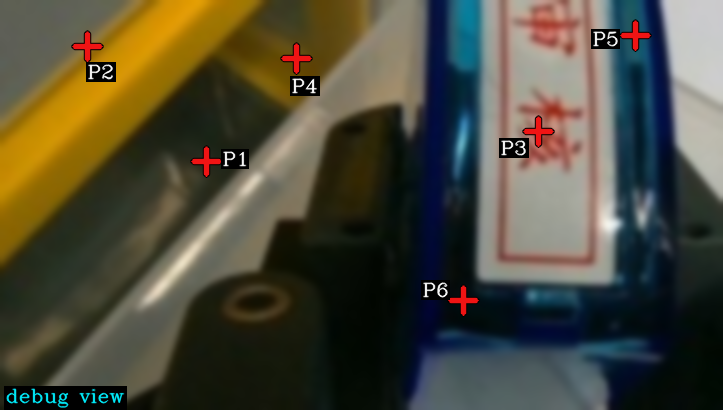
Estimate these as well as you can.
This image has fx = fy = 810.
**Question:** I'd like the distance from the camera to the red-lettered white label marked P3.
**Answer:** 2.8 inches.

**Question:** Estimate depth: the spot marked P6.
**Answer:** 2.8 inches.

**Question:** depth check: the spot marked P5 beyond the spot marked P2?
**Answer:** No.

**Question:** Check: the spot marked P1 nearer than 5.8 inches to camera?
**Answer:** No.

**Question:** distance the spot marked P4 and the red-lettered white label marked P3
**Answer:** 6.0 inches.

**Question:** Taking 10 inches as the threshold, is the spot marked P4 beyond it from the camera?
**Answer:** No.

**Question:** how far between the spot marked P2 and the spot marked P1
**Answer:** 5.0 inches.

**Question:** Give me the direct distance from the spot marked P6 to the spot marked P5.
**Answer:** 1.2 inches.

